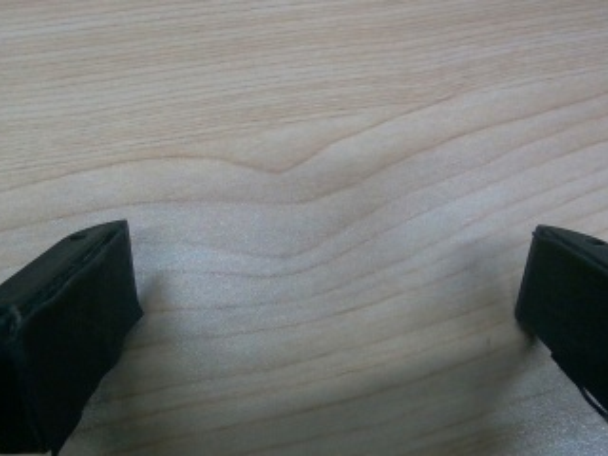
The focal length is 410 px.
The distance from the surface at (551, 382) to the surface at (263, 339) is 2.9 in.
Taking the surface at (493, 249) as the reference, the surface at (232, 31) is farther away by 1.2 in.
Between the surface at (27, 398) and the surface at (529, 384), the one that comes first in depth is the surface at (27, 398).
The distance from the camera to the surface at (508, 33) is 6.0 in.
